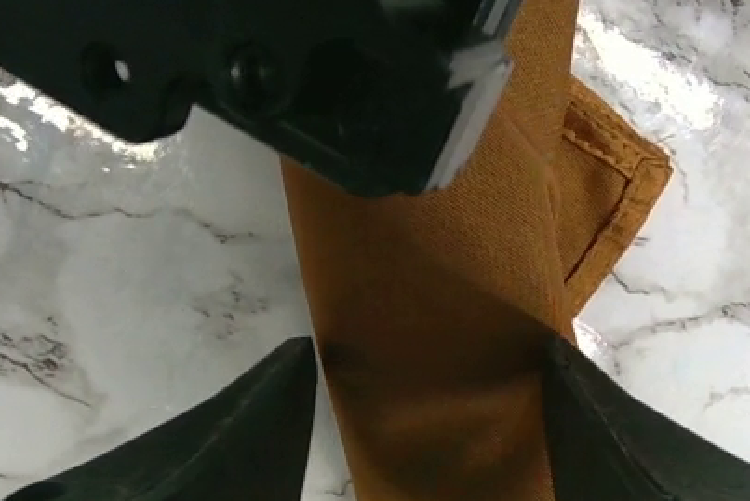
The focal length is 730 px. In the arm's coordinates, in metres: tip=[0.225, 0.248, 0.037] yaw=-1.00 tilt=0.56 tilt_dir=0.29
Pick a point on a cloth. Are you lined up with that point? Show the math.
Cloth: at (438, 293)
Going straight down, the gripper lands at: (427, 357)
Error right in the picture ≈ 0.002 m
Error up in the picture ≈ 0.016 m
Picture right, in the arm's axes = (cos(yaw), sin(yaw)) = (cos(-1.00), sin(-1.00)) = (0.540, -0.841)
Picture up, in the arm's axes = (-sin(yaw), cos(yaw)) = (0.841, 0.540)
Move = error right * picture right + error up * picture up = 0.002 * (0.540, -0.841) + 0.016 * (0.841, 0.540) = (0.015, 0.007) m
Goal = tip + move = (0.225, 0.248) + (0.015, 0.007) = (0.240, 0.255) m
Length of the move = sqrt(0.015^2 + 0.007^2) = 0.017 m
Lined up (within 0.02 m)? 0.017 < 0.02, so yes
